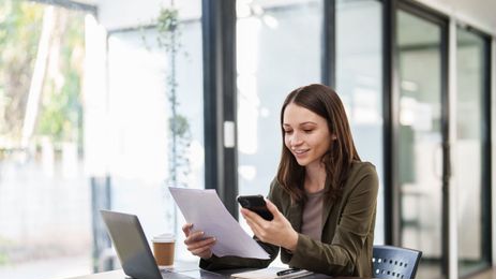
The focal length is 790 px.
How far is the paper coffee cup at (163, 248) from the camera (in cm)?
239.1
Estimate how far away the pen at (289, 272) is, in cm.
225.8
